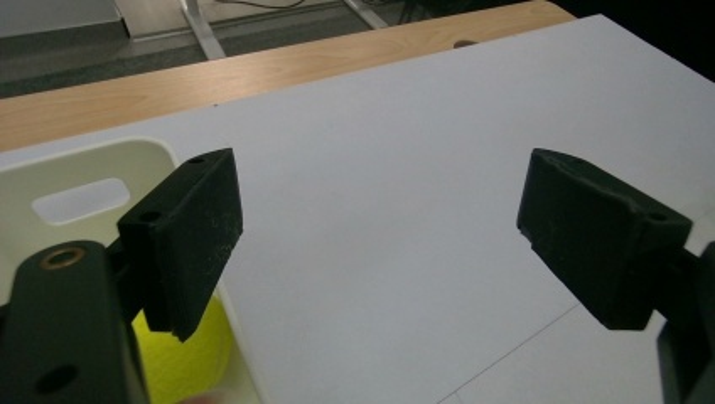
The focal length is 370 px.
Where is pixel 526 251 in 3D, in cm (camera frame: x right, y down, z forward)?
(13.2, 3.8, 28.3)

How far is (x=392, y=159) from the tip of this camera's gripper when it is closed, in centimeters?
22.1

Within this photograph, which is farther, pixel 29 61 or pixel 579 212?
pixel 29 61

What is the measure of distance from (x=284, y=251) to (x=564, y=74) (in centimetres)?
41.1

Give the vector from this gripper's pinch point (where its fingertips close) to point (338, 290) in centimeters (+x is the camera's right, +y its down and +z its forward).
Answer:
(-1.8, 6.4, 13.8)

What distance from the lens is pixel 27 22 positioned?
4.518 ft

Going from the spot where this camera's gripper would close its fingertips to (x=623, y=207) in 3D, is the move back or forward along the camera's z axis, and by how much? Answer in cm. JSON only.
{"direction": "back", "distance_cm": 3.7}

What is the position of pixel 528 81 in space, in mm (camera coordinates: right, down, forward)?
(202, -143, 430)

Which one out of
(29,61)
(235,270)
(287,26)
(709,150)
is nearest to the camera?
(235,270)

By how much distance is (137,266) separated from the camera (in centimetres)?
7.1

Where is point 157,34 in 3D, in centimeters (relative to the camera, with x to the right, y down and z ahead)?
(-86.4, -72.7, 156.9)

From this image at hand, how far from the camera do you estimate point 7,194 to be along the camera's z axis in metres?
0.171

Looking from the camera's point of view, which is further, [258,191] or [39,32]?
[39,32]

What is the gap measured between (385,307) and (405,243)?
53 millimetres

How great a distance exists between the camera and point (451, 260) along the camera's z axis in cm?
27.0

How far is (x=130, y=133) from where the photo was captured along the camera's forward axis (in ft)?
1.008

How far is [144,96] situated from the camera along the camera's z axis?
0.369m

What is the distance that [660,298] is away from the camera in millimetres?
71

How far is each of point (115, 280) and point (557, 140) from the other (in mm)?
400

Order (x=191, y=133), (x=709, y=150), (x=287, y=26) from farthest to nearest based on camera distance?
(x=287, y=26) > (x=709, y=150) > (x=191, y=133)

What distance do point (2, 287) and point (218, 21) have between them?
5.983 ft

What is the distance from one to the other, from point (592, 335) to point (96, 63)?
1.757 m

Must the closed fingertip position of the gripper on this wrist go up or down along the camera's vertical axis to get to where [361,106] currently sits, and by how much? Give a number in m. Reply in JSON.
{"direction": "up", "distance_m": 0.090}

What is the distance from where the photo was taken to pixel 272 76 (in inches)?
16.30

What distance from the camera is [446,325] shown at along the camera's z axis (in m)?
0.240

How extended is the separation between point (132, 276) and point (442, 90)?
0.379 m

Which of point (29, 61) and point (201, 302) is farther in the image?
point (29, 61)
